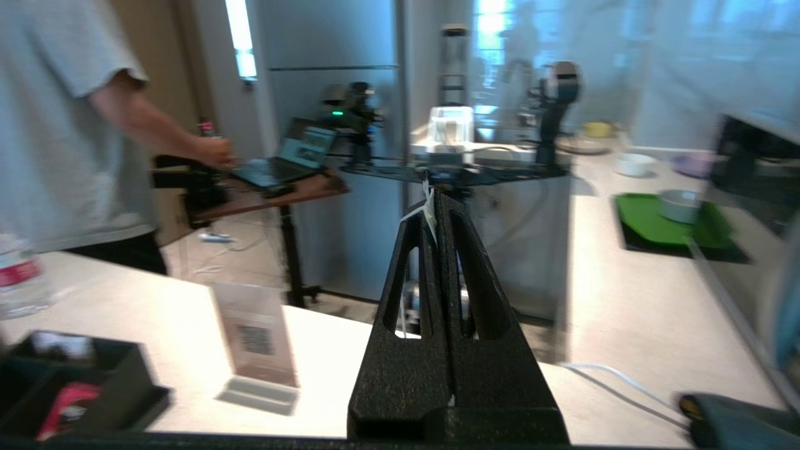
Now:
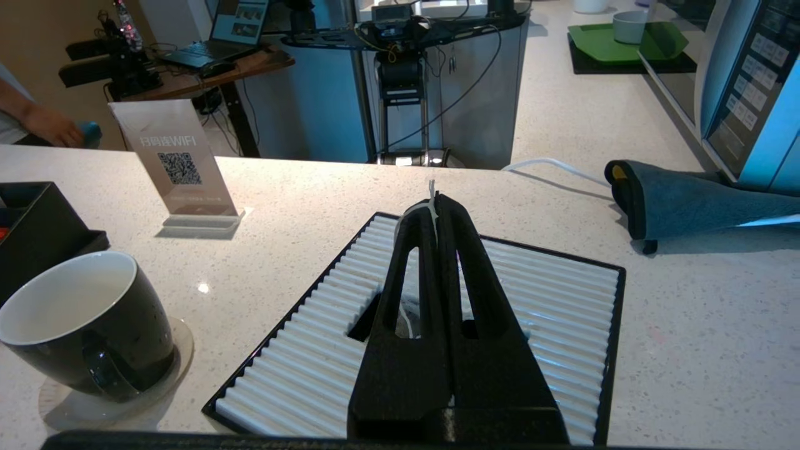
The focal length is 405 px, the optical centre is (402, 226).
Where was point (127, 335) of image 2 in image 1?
out of view
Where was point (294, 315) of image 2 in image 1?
out of view
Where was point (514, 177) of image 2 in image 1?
[574, 379]
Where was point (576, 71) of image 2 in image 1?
[626, 247]
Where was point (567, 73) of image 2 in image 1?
[617, 247]
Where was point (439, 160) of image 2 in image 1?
hidden
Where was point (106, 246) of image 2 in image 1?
[171, 405]
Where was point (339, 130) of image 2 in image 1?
[379, 245]
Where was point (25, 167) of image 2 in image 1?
[103, 288]
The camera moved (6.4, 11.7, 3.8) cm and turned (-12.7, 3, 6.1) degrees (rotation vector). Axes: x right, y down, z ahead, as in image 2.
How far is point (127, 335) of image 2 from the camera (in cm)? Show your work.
Match in image 1: out of view, so can't triangulate
Estimated depth: about 29.2 cm
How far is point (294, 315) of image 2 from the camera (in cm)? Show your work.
Match in image 1: out of view, so can't triangulate
Estimated depth: about 18.4 cm
